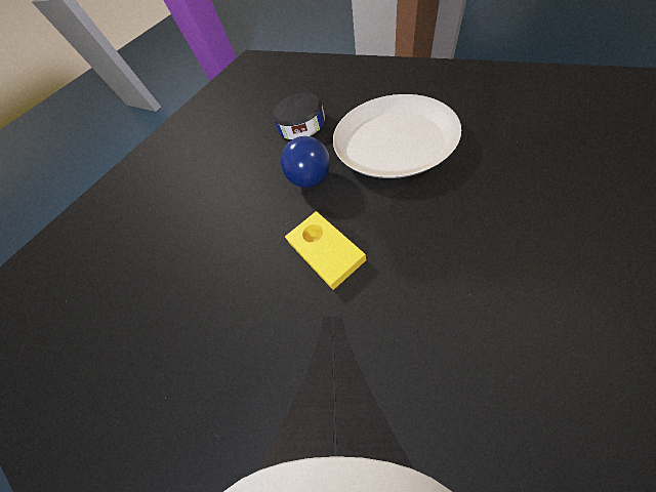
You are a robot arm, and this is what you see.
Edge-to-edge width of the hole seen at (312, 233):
2.6 cm
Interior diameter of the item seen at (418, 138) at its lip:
17.2 cm
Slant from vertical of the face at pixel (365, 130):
90 deg
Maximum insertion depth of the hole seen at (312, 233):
1.1 cm
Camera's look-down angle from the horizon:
59 deg
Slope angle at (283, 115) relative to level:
1 deg
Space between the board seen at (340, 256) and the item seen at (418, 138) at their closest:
7.7 cm
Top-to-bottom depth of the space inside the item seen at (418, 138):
1.8 cm
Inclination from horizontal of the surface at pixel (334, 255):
0 deg
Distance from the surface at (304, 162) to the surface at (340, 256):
12.6 cm
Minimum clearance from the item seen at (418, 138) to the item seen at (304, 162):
1.4 cm
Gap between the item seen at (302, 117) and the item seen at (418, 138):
4.0 cm
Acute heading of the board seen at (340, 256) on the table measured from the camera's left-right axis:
50 deg
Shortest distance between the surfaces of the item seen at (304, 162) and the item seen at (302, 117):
6.1 cm
